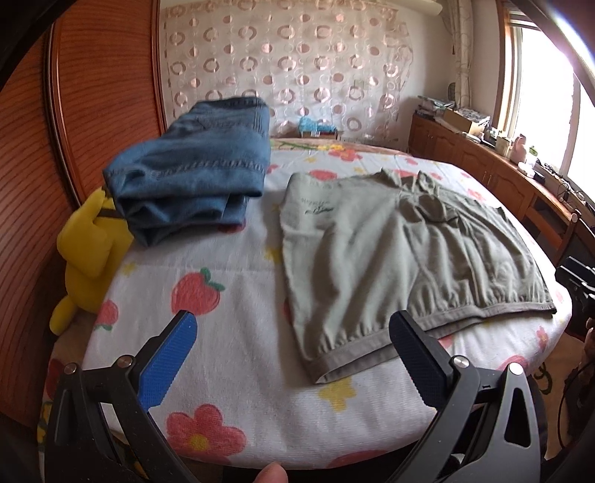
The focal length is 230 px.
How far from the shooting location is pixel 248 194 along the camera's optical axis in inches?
9.08

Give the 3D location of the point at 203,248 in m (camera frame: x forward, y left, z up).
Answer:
(0.218, 0.087, 0.003)

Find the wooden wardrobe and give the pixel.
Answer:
(86, 93)

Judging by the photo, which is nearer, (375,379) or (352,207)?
(375,379)

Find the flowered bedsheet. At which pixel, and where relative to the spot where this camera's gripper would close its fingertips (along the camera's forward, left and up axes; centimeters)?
[231,297], offset (4.6, 4.8, -0.2)

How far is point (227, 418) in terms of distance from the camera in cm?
11.0

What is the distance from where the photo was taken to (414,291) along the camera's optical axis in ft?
0.60

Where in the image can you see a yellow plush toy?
(89, 245)

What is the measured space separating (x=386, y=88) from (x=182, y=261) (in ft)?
6.95

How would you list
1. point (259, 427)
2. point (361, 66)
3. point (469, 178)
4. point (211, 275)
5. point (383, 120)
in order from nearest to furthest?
point (259, 427), point (211, 275), point (469, 178), point (361, 66), point (383, 120)

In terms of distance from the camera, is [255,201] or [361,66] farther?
[361,66]

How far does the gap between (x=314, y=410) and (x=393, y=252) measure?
160mm

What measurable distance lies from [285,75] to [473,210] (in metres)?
1.79

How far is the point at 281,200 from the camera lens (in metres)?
0.28

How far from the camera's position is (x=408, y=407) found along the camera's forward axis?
0.11 metres

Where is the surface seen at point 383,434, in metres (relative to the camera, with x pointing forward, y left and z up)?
(0.101, -0.057, -0.114)

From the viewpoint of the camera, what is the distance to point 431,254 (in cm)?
21.5

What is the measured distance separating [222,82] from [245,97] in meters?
1.63

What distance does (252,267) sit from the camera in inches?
7.90

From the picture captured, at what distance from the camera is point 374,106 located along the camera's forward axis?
1621 mm
